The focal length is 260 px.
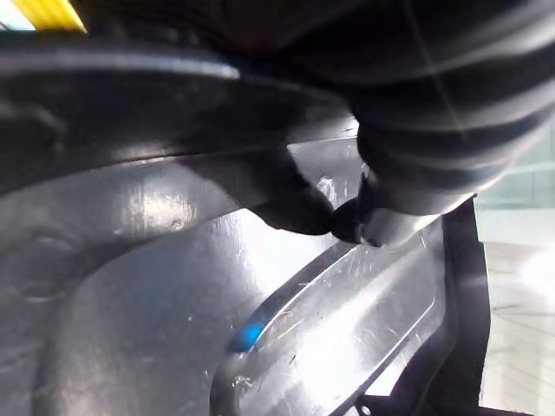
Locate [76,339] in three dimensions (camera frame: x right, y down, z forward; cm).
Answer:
(-6.1, 3.6, 7.7)

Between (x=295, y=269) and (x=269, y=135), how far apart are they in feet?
0.208

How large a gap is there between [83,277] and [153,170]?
1.46 inches

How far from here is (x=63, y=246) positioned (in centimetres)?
7.1

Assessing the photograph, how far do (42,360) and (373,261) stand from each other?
0.514ft

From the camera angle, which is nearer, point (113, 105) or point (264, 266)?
point (113, 105)

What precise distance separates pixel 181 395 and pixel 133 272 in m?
0.057

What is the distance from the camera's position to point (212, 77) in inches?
2.09

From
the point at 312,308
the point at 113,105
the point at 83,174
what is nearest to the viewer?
the point at 113,105

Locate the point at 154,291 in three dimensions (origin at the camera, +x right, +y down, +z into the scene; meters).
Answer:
(-0.044, 0.025, 0.089)

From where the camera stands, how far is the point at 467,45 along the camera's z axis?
4.4 centimetres

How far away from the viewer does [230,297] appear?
0.107 metres

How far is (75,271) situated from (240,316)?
61mm

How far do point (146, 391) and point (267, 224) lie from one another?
75mm

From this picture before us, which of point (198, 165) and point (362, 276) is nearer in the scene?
point (198, 165)

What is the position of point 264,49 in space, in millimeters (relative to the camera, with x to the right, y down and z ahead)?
(-4, -37, 58)

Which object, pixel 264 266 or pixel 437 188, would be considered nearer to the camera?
pixel 437 188

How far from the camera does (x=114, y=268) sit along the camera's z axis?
0.081 meters

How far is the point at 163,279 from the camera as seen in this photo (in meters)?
0.090

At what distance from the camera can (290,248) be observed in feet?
0.387

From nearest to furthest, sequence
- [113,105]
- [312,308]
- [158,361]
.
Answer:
1. [113,105]
2. [158,361]
3. [312,308]

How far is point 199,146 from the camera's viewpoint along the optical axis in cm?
8.0

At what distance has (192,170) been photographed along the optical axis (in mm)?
88
